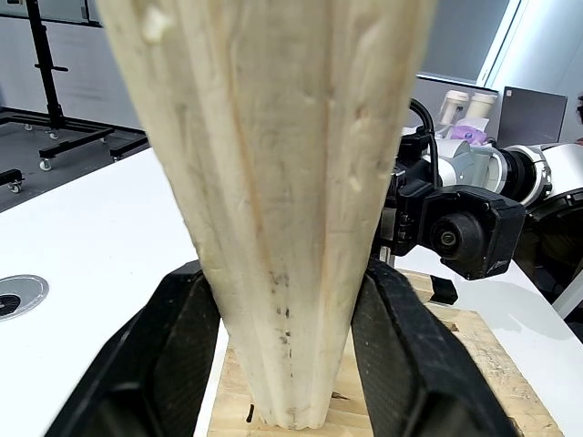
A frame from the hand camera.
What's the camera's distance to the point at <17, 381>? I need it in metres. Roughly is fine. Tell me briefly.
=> The depth of the point at <17, 381> is 0.18 metres.
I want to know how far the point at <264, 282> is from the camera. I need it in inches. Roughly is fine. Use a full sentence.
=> From the viewpoint of this photo, the point at <264, 282> is 3 inches away.
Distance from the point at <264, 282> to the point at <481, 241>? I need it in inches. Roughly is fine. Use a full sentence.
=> The direct distance between the point at <481, 241> and the point at <264, 282> works out to 6 inches.
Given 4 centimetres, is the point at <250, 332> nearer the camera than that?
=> no
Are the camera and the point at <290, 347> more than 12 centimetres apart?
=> no
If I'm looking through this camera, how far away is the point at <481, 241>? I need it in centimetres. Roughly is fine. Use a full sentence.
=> The distance between the lens and the point at <481, 241> is 15 centimetres.
